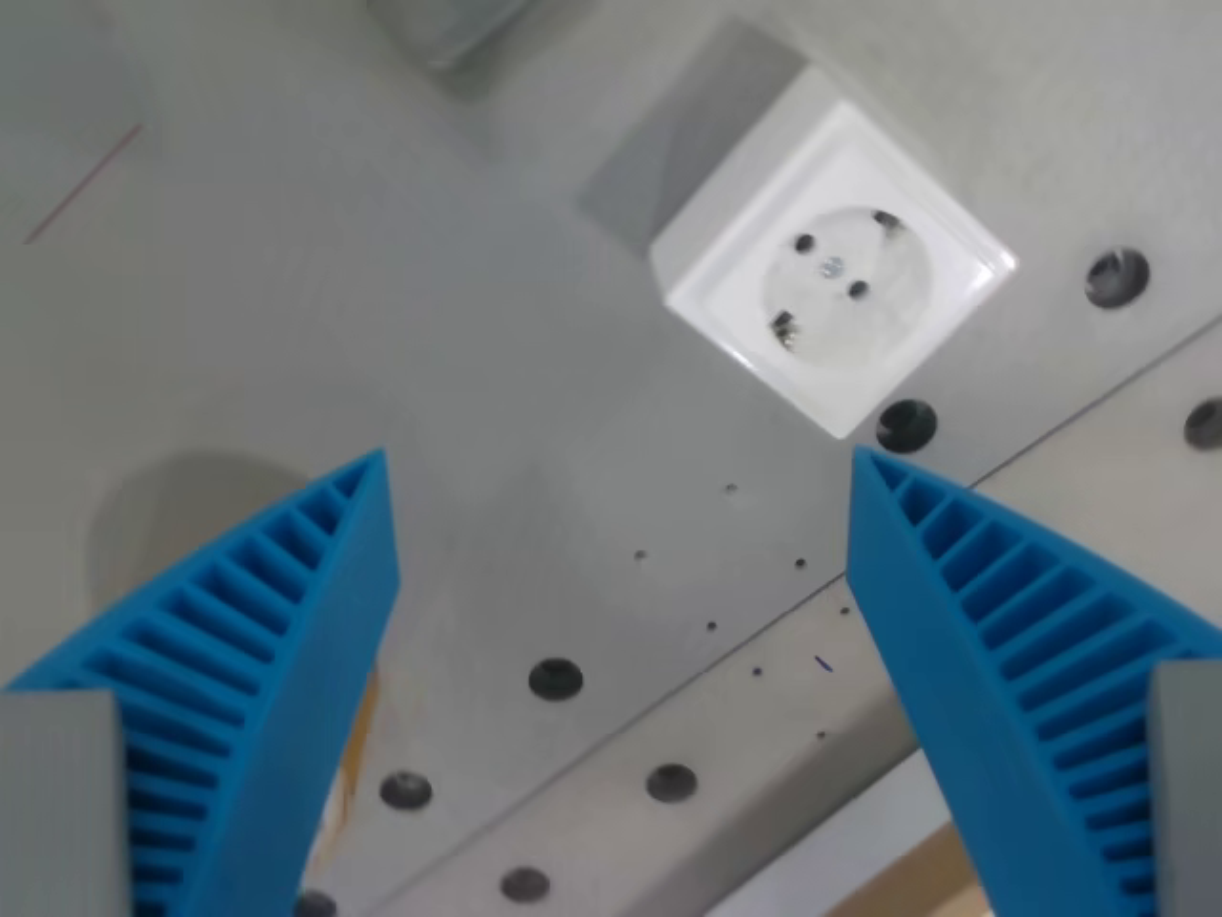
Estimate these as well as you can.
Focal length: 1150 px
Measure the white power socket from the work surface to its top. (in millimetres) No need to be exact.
51 mm.
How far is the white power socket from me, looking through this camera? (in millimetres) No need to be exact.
289 mm.
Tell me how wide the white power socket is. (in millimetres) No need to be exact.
72 mm.
